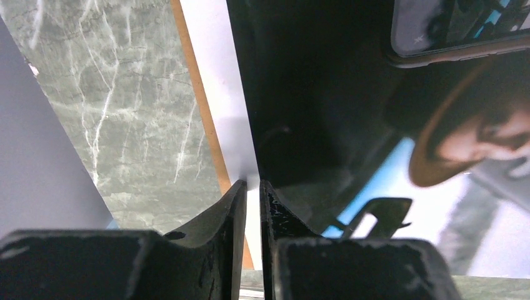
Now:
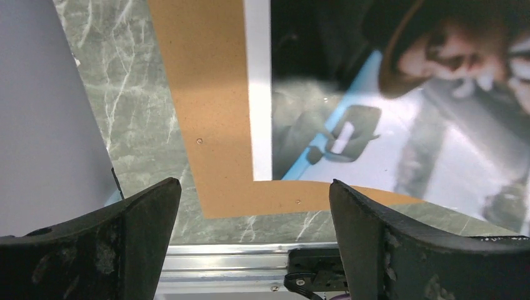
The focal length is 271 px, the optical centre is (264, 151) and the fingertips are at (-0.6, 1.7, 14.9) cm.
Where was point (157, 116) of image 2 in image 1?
[158, 149]
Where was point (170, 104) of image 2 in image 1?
[176, 135]
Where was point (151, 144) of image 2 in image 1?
[152, 182]
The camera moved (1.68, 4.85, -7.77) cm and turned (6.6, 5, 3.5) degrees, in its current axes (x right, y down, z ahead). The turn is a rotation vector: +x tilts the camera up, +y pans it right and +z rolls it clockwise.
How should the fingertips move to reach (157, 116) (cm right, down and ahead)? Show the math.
Same point in image 1: (158, 149)
Lens distortion: small
Corrected for the turn = (158, 149) rotated by (-6.6, -5, -3.5) degrees = (130, 188)
Parallax in y = 188 - 116 = 72 px
Pixels from centre = 188 - 151 = 37 px
Depth = (focal length × move down - pixels from centre × move ahead) / parallax = (271 × 4.85 - 37 × (-7.77)) / 72 = (1314.35 - (-287.49)) / 72 = 1601.84 / 72 = 22.2 cm
Right of the camera = (x - centre x) × depth / focal length = (157 - 264) × 22.2 / 271 = -8.8 cm
Down from the camera = (y - centre y) × depth / focal length = (116 - 151) × 22.2 / 271 = -2.9 cm
Offset = (right, down, depth) - fingertips = (-8.8, -2.9, 22.2) - (-0.6, 1.7, 14.9) = (-8.2, -4.6, 7.3) cm
Between the fingers? no
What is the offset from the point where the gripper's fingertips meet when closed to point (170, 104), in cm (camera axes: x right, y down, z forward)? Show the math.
Same point in image 1: (176, 135)
Lens distortion: small
Corrected for the turn = (176, 135) rotated by (-6.6, -5, -3.5) degrees = (149, 173)
Parallax in y = 173 - 104 = 69 px
Pixels from centre = 173 - 151 = 22 px
Depth = (focal length × move down - pixels from centre × move ahead) / parallax = (271 × 4.85 - 22 × (-7.77)) / 69 = (1314.35 - (-170.94)) / 69 = 1485.29 / 69 = 21.5 cm
Right of the camera = (x - centre x) × depth / focal length = (170 - 264) × 21.5 / 271 = -7.5 cm
Down from the camera = (y - centre y) × depth / focal length = (104 - 151) × 21.5 / 271 = -3.7 cm
Offset = (right, down, depth) - fingertips = (-7.5, -3.7, 21.5) - (-0.6, 1.7, 14.9) = (-6.9, -5.4, 6.6) cm
Between the fingers? no
